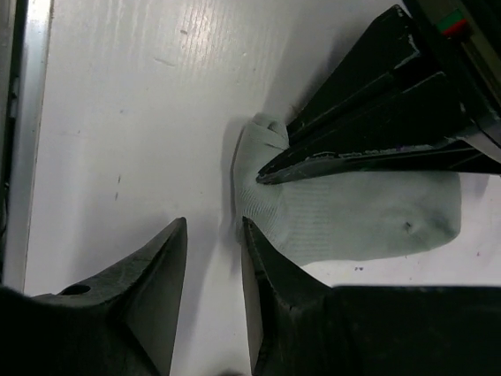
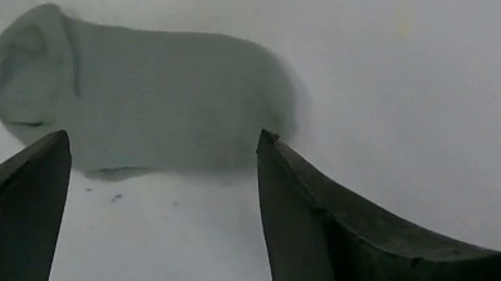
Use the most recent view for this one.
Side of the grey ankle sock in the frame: left.
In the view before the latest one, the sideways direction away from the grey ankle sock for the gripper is left.
